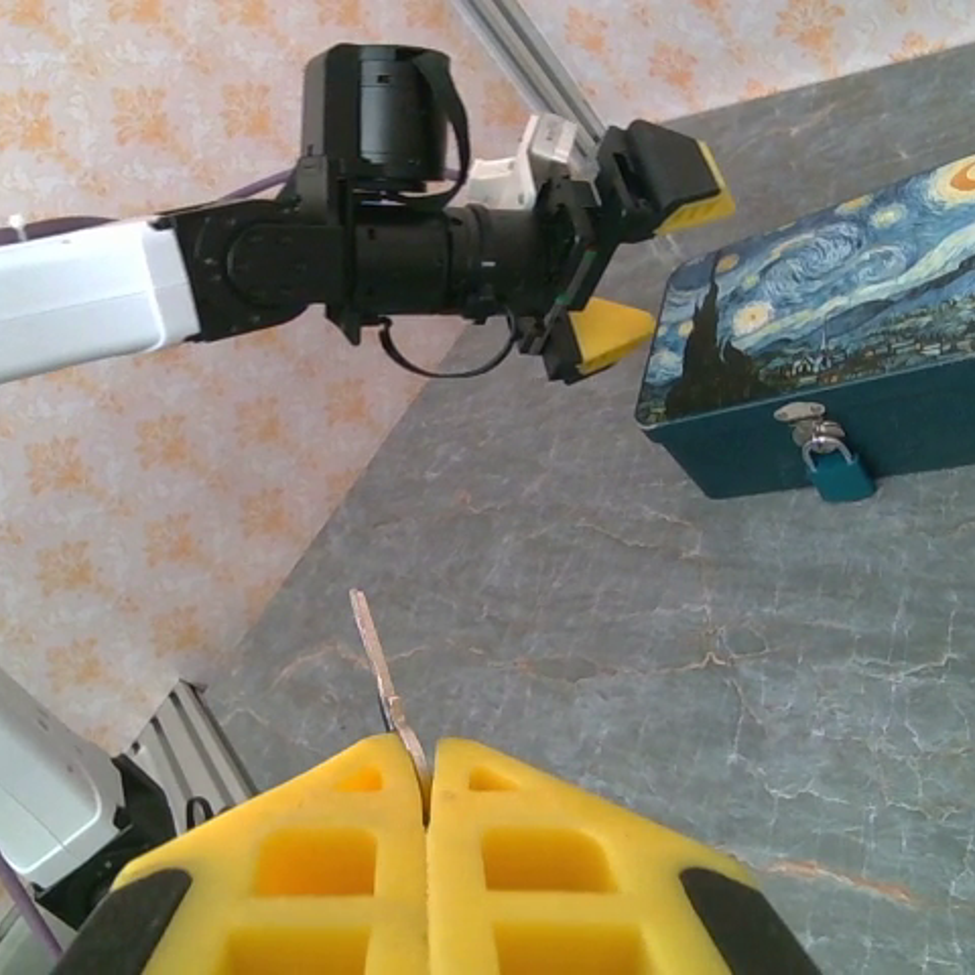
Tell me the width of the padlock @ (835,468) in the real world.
Approx. 25 millimeters
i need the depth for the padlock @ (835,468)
Approx. 384 millimeters
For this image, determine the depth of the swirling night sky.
Approx. 383 millimeters
